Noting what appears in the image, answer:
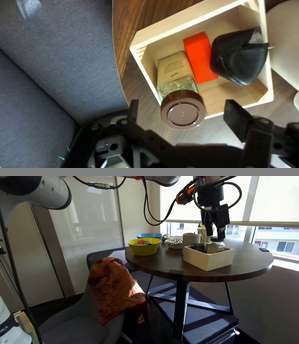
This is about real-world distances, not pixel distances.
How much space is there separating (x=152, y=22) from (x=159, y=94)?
99 mm

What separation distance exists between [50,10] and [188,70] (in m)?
0.793

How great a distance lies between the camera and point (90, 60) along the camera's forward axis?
862 mm

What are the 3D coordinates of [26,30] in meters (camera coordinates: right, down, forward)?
(-0.574, -0.255, 0.796)

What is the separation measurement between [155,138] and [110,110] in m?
0.986

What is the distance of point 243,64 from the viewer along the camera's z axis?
176 mm

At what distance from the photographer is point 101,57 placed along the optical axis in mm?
851

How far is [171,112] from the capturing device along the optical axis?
0.163m

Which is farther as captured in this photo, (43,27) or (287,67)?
(43,27)

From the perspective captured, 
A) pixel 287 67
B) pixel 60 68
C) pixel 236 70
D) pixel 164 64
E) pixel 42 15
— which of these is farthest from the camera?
pixel 60 68

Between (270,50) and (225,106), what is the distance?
0.082 meters

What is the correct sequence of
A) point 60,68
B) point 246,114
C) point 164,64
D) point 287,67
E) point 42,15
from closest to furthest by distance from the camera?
point 246,114
point 287,67
point 164,64
point 42,15
point 60,68

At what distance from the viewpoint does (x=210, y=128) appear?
32.1 cm

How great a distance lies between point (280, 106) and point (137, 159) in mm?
295

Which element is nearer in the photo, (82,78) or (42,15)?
(42,15)

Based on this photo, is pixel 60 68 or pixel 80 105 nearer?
pixel 60 68

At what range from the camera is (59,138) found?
0.990 m

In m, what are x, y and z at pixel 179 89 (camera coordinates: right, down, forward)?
(0.029, 0.004, 0.170)

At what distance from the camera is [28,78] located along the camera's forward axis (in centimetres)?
93.0

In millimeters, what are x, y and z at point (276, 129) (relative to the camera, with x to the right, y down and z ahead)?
(85, 29, 116)

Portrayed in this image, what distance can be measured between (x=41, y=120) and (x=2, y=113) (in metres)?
0.177

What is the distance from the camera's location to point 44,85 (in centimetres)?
96.8

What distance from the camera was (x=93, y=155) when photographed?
88 millimetres
